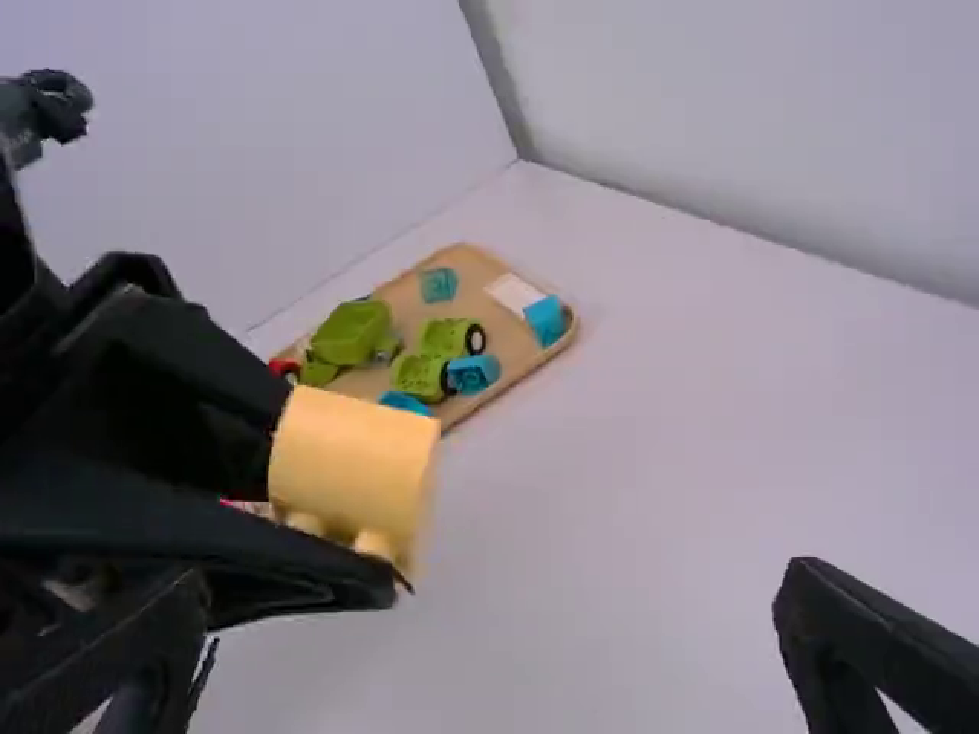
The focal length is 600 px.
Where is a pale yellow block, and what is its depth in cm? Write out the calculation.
Position in the image: (355, 470)
Endpoints: (335, 531), (370, 402)
Size in pixels = √((370 − 335)² + (531 − 402)²) = 134 px
Actual size ≈ 2.7 cm
Depth = focal length × actual size ÷ size in pixels = 600 × 2.7 ÷ 134 = 12.1 cm
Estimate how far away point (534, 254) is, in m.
0.641
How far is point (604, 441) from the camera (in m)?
0.420
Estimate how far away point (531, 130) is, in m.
0.828
